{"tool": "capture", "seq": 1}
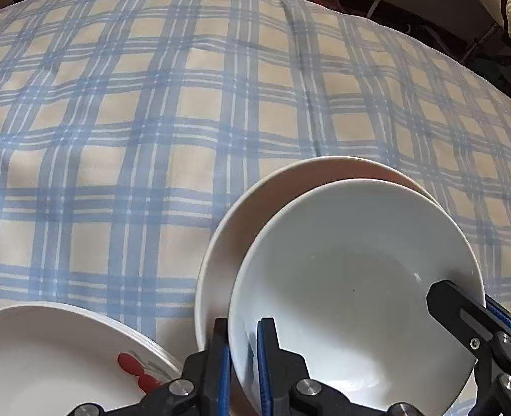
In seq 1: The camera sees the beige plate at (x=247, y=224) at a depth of 12 centimetres.
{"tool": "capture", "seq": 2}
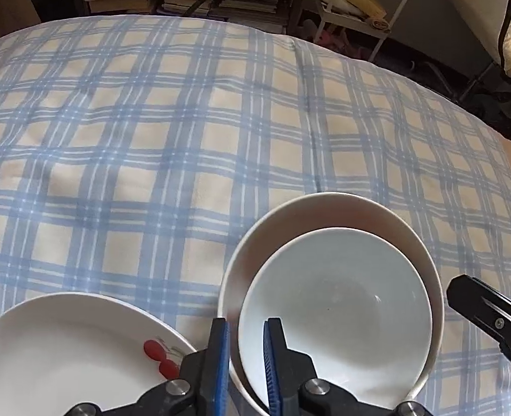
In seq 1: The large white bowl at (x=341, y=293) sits 14 centimetres from the camera.
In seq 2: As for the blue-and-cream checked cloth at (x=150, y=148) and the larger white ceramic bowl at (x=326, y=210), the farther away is the blue-and-cream checked cloth.
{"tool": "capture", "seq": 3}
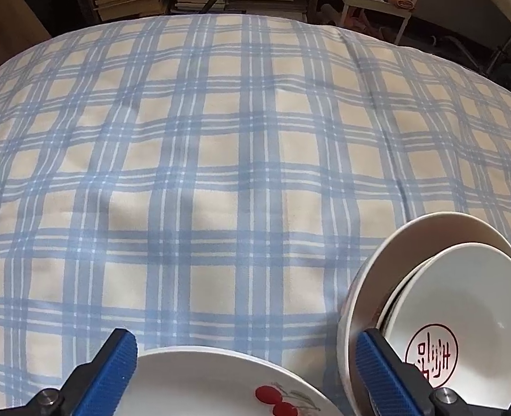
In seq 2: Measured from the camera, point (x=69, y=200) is 19 centimetres away.
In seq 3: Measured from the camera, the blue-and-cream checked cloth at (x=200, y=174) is 20 centimetres away.
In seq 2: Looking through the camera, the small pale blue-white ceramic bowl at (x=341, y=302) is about 16 centimetres away.
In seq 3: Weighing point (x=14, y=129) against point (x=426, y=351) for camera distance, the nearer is point (x=426, y=351).
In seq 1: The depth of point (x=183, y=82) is 20 centimetres.
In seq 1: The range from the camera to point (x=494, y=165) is 24 centimetres.
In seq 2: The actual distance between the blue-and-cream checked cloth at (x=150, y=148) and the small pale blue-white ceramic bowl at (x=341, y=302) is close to 17 centimetres.
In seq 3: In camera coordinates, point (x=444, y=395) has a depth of 6 centimetres.
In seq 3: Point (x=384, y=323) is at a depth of 11 centimetres.
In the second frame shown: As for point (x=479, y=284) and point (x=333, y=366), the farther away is point (x=333, y=366).
